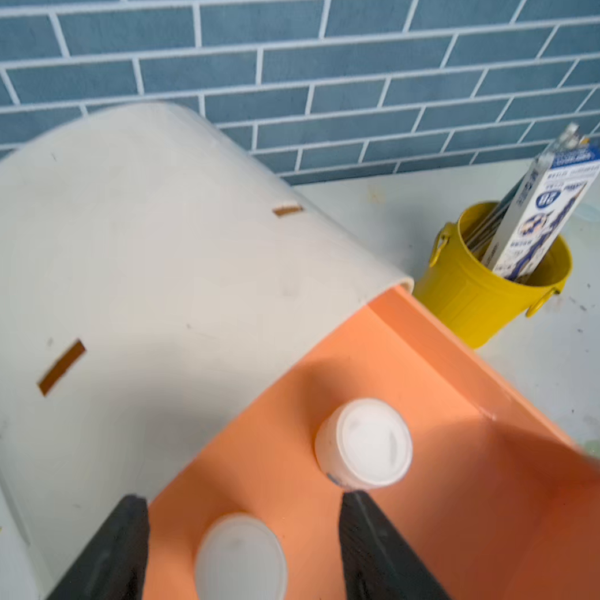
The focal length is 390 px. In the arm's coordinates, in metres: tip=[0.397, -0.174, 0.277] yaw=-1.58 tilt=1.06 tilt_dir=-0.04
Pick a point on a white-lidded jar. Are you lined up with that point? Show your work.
White-lidded jar: at (362, 442)
Where the gripper would land if lowered straight down: (234, 522)
Offset right in the image ≈ 0.053 m
Offset up in the image ≈ 0.026 m
Image right, in the arm's axes = (cos(yaw), sin(yaw)) = (cos(-1.58), sin(-1.58)) = (-0.009, -1.000)
Image up, in the arm's axes = (-sin(yaw), cos(yaw)) = (1.000, -0.009)
Move = offset right * image right + offset up * image up = 0.053 * (-0.009, -1.000) + 0.026 * (1.000, -0.009) = (0.026, -0.053) m
Goal = tip + move = (0.397, -0.174) + (0.026, -0.053) = (0.423, -0.227) m
Length of the move = sqrt(0.026^2 + (-0.053)^2) = 0.059 m
Lined up (within 0.02 m)? 0.059 >= 0.02, so no
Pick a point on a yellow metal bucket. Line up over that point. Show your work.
Yellow metal bucket: at (470, 298)
Where the gripper would land if lowered straight down: (234, 522)
Offset right in the image ≈ 0.219 m
Offset up in the image ≈ 0.173 m
Image right, in the arm's axes = (cos(yaw), sin(yaw)) = (cos(-1.58), sin(-1.58)) = (-0.009, -1.000)
Image up, in the arm's axes = (-sin(yaw), cos(yaw)) = (1.000, -0.009)
Move = offset right * image right + offset up * image up = 0.219 * (-0.009, -1.000) + 0.173 * (1.000, -0.009) = (0.171, -0.221) m
Goal = tip + move = (0.397, -0.174) + (0.171, -0.221) = (0.568, -0.395) m
Length of the move = sqrt(0.171^2 + (-0.221)^2) = 0.279 m
Lined up before moving (within 0.02 m)? 0.279 >= 0.02, so no
